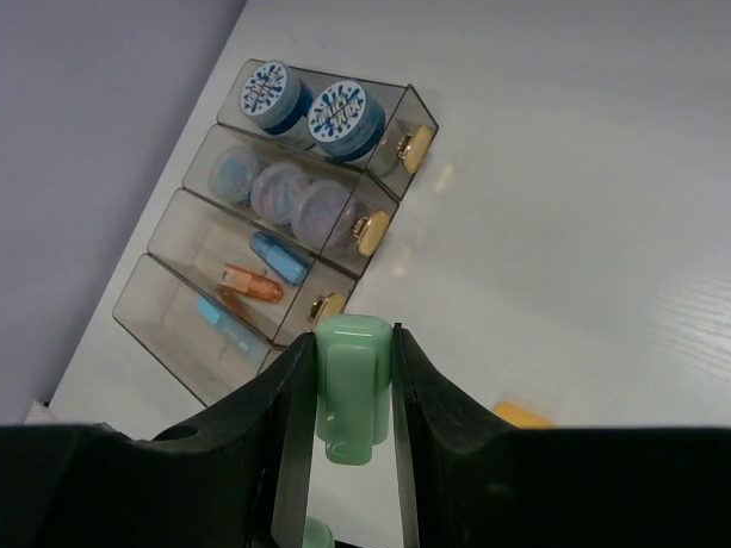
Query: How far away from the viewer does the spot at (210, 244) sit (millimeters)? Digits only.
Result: 543
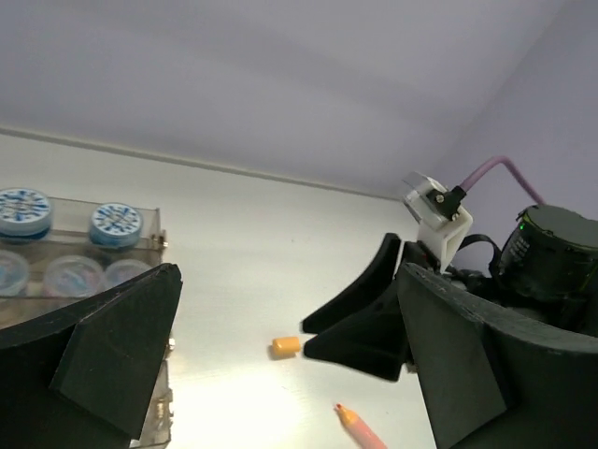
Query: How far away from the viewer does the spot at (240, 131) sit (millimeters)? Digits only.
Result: 793
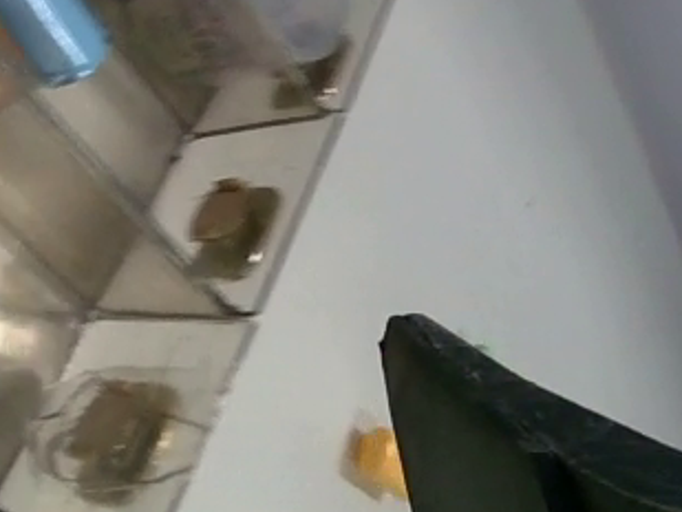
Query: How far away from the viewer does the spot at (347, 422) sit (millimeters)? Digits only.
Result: 398
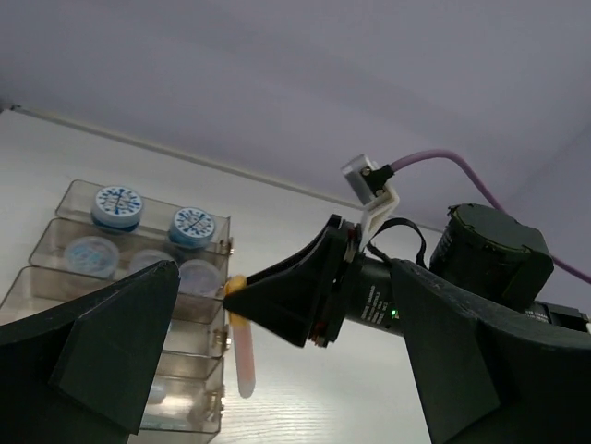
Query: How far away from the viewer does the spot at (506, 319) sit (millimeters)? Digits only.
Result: 83
